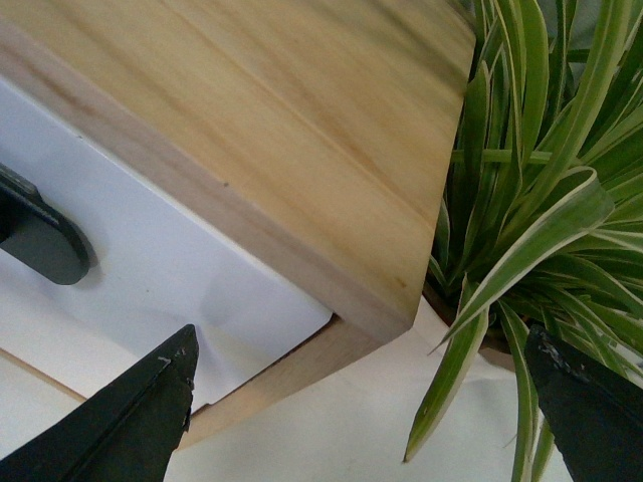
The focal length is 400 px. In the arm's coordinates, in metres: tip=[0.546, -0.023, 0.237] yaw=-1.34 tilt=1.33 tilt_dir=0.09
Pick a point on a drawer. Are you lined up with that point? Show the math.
Drawer: pixel (152, 272)
Going straight down, the gripper lands at: (353, 335)
Gap right in the image ≈ -0.049 m
Gap up in the image ≈ 0.009 m
Image right, in the arm's axes = (cos(yaw), sin(yaw)) = (cos(-1.34), sin(-1.34)) = (0.229, -0.973)
Image up, in the arm's axes = (-sin(yaw), cos(yaw)) = (0.973, 0.229)
Move = gap right · image right + gap up · image up = -0.049 · (0.229, -0.973) + 0.009 · (0.973, 0.229) = (-0.002, 0.050) m
Goal = tip + move = (0.546, -0.023) + (-0.002, 0.050) = (0.544, 0.027) m
Distance to move = √((-0.002)² + 0.050²) = 0.050 m
Lined up (within 0.02 m)? 0.050 ≥ 0.02, so no
